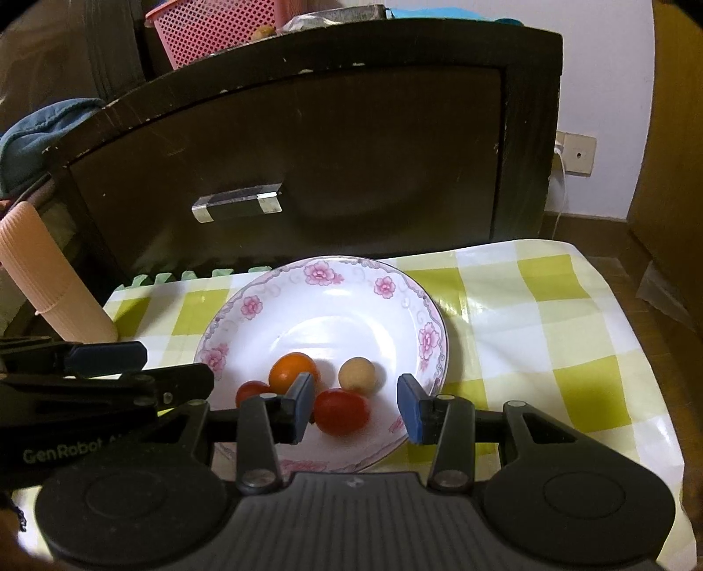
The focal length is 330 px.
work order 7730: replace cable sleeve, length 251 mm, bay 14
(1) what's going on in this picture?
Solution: a black gripper is reaching toward a floral-rimmed plate holding a few small round red, orange and tan items, set on a yellow and white checked covering.
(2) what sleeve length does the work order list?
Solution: 251 mm
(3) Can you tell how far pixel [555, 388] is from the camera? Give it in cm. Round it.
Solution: 19
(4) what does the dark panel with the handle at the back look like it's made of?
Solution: it looks like wood with a dark, worn finish.
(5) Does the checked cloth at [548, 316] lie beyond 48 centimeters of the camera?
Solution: No
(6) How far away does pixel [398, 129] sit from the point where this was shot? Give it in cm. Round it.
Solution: 22
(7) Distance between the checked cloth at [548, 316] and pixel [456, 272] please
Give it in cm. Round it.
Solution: 9
